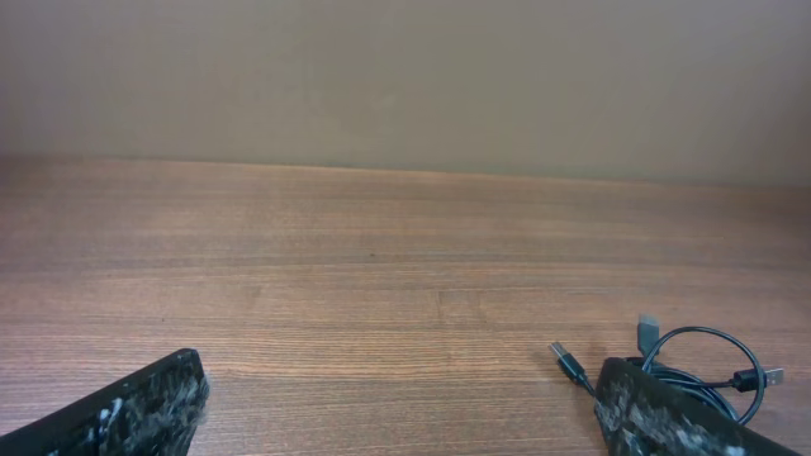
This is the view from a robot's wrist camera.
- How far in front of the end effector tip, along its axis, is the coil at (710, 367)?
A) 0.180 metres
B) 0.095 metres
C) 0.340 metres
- A
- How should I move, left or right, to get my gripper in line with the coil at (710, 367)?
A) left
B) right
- B
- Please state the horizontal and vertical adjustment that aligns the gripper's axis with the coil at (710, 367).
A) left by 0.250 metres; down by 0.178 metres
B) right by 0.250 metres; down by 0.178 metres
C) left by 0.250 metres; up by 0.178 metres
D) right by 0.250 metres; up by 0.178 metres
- B
